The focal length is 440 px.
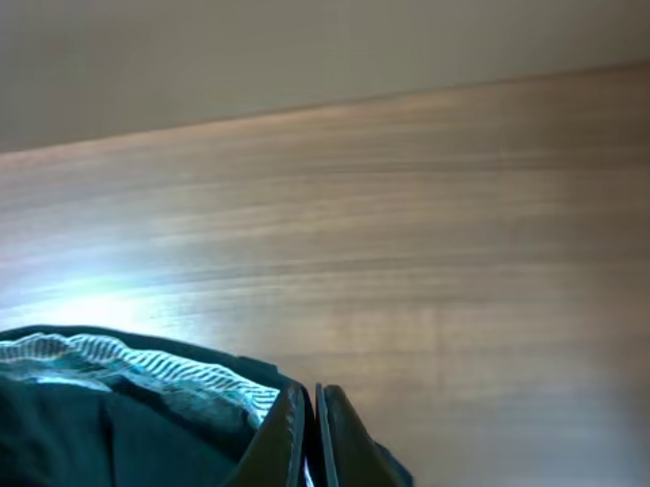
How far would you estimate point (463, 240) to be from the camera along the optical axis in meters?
0.522

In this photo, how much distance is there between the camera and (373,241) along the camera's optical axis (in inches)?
21.07

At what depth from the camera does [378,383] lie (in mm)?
484

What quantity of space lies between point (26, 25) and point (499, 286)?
0.564 meters

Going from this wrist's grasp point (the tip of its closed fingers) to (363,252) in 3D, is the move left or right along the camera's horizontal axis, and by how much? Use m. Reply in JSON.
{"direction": "right", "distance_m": 0.048}

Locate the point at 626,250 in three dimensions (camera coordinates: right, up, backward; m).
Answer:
(0.340, -0.008, -0.495)

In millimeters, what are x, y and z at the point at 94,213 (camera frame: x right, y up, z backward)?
(-317, 42, -597)

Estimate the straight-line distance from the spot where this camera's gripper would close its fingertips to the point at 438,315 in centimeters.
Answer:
42.7

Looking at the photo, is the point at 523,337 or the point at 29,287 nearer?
the point at 523,337

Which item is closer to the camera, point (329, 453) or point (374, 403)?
point (329, 453)

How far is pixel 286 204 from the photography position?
22.23 inches

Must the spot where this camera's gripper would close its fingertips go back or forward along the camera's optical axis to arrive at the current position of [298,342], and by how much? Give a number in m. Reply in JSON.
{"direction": "forward", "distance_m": 0.414}

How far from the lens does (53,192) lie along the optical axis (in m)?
0.616

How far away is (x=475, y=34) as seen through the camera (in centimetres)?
48.7

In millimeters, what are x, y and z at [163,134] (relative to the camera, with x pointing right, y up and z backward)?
(-231, 156, -623)

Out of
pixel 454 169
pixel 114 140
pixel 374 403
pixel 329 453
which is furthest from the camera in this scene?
pixel 114 140

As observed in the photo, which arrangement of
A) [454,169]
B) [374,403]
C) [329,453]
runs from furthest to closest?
[454,169]
[374,403]
[329,453]

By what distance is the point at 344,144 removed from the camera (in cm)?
58.2

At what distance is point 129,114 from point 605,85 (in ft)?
2.049

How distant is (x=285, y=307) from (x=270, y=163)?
197mm

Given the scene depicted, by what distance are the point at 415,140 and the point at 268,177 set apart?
0.197 meters

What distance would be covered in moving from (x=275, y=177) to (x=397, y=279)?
207 mm

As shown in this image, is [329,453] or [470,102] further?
[470,102]

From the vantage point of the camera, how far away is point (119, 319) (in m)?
0.544

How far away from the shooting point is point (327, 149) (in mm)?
583

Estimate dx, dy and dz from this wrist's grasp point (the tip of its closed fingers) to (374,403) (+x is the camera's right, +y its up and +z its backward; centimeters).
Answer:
(5.5, -14.0, -38.3)

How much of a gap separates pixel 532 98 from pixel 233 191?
0.408 meters
